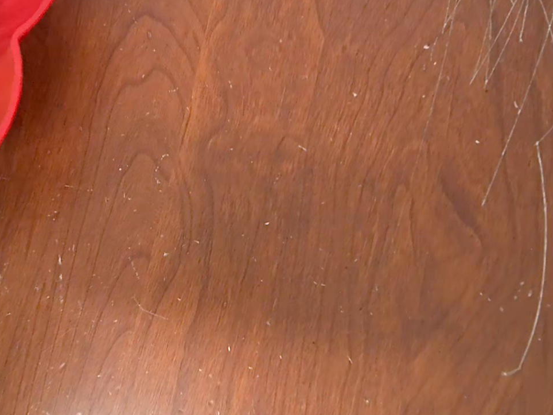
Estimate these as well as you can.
How far would I have to move to get from the spot at 485,58 to the spot at 162,177 in a straight line in mm? 189mm.
How far off is the spot at 40,152 from whoever took this picture in mm? 191mm.
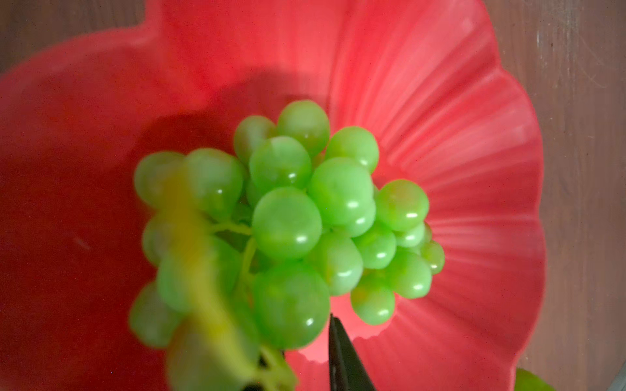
How far would I have to move to get from the spot at 537,220 to the spot at 427,342 in a straight line in mm? 102mm.
How far off is the spot at 436,311 from whoever took this picture in mm? 147mm.
